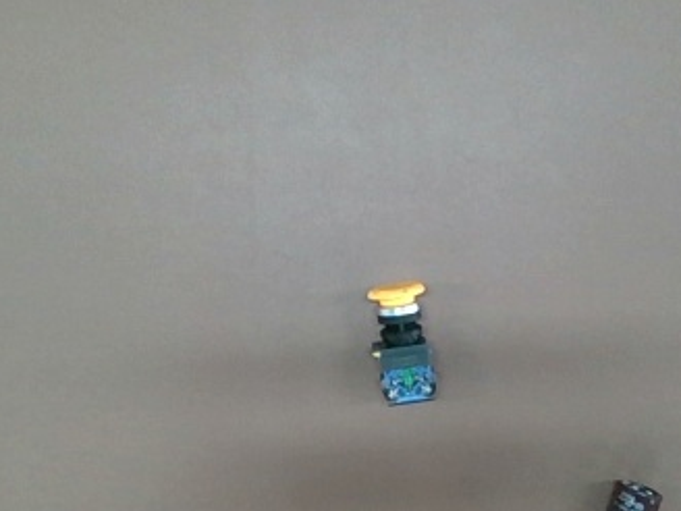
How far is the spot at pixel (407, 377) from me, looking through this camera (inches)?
21.0
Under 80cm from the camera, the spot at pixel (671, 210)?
yep
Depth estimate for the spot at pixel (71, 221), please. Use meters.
0.570
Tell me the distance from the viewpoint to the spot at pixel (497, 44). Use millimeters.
550
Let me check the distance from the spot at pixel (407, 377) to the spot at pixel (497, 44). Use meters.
0.230
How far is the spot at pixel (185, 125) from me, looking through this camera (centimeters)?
56.3
